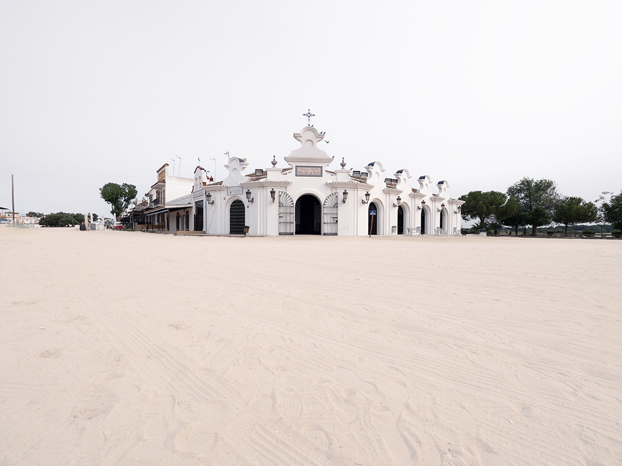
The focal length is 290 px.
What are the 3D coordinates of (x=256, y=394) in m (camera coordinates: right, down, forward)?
(-0.40, 1.21, 2.14)

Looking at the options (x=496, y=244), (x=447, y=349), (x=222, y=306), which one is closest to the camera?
(x=447, y=349)

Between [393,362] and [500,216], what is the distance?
45554mm

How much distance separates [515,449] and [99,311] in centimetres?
464

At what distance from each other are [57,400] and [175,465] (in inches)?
46.1

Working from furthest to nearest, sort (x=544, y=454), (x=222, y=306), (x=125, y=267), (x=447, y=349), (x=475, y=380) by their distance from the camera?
(x=125, y=267) → (x=222, y=306) → (x=447, y=349) → (x=475, y=380) → (x=544, y=454)

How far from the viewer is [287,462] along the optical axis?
1555 mm

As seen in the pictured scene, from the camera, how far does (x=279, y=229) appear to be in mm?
21812

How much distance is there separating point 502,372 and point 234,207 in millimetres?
23744

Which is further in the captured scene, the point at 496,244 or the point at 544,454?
the point at 496,244

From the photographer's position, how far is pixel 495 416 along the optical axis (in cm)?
190

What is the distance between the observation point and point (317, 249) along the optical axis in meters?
12.0

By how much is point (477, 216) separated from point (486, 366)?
4486 cm

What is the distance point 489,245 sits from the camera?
15883 millimetres

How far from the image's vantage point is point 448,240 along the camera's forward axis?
2020 centimetres

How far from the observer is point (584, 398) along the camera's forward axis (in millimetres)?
2068

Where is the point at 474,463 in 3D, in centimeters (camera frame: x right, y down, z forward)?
(89, 126, 156)

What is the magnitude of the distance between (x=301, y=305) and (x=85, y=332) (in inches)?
102

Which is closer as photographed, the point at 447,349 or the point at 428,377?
the point at 428,377

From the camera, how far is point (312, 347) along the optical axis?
2881mm

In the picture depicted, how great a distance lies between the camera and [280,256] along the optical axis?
9617mm

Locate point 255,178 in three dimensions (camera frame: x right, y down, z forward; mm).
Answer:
(-4540, -4470, 23578)
